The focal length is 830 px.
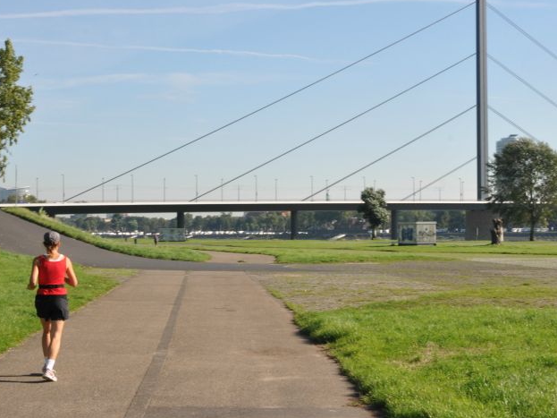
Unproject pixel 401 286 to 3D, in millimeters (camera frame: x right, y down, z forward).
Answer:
(3940, 2482, 26303)

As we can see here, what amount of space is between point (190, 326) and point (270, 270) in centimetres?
2101

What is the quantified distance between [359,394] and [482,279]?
2117 cm

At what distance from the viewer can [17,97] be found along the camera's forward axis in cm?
6905

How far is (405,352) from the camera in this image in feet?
39.4

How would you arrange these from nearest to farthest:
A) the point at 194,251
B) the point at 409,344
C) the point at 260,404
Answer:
the point at 260,404, the point at 409,344, the point at 194,251

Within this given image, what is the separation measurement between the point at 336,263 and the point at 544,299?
24.3 m

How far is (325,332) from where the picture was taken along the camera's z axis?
14187mm

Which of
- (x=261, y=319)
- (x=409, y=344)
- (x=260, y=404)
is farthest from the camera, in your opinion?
(x=261, y=319)

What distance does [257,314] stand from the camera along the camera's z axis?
18.4m

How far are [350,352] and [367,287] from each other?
14.1 m

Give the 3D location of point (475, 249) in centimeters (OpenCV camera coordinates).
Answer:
(1736, 357, 7230)

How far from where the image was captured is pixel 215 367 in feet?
37.2

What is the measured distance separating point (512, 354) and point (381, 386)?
8.99ft

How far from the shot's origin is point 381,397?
8.88 metres

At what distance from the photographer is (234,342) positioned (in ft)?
45.7

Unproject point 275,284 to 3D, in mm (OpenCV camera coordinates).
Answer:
(-79, 2574, 28563)

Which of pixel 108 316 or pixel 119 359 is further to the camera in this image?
pixel 108 316

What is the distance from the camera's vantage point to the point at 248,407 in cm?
877

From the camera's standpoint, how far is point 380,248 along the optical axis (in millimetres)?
75557

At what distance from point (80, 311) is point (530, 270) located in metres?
23.0

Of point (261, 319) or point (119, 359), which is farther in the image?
point (261, 319)

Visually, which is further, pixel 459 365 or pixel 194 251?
pixel 194 251
